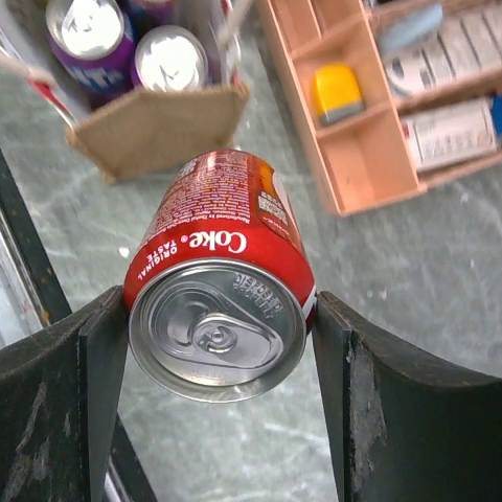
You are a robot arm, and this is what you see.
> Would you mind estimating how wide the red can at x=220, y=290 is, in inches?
2.3
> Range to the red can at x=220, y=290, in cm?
11.9
